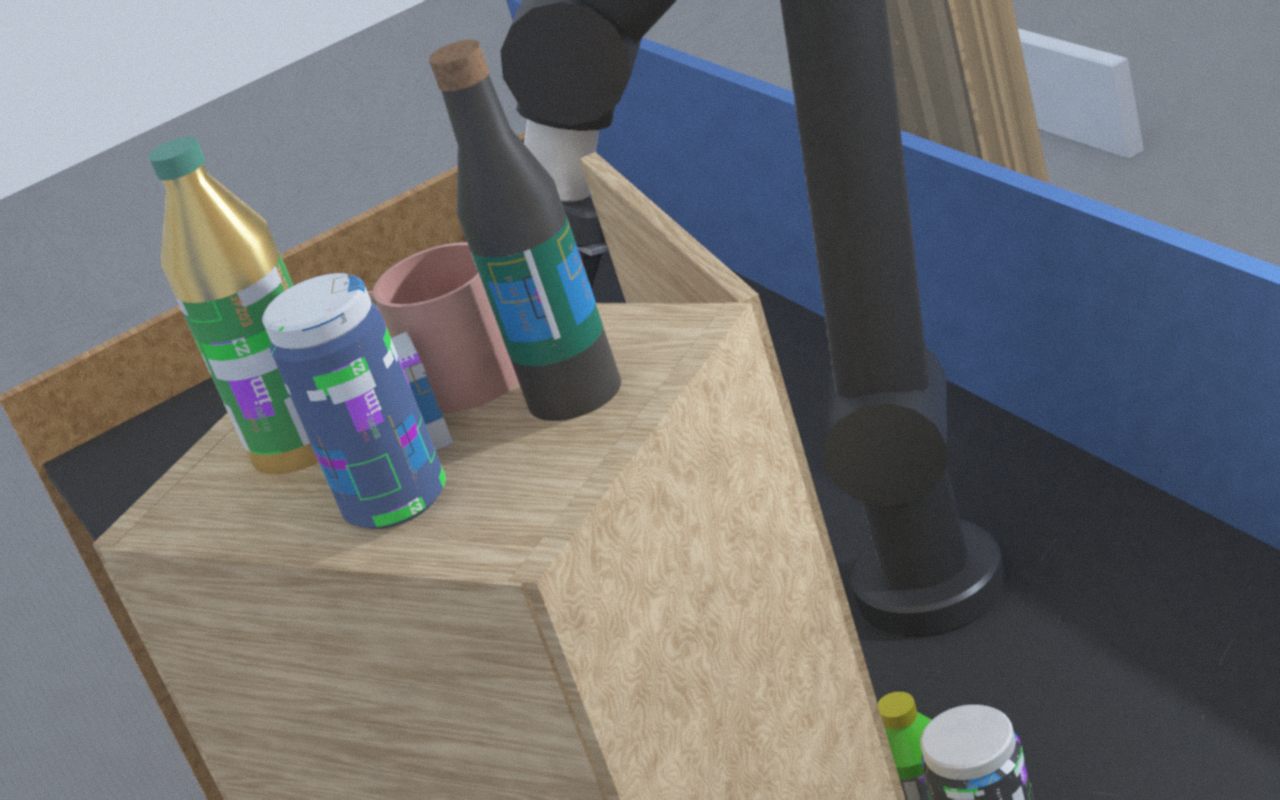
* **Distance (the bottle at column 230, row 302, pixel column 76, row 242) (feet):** 14
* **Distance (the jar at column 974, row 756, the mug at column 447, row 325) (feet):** 2
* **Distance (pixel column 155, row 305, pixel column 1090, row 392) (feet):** 10
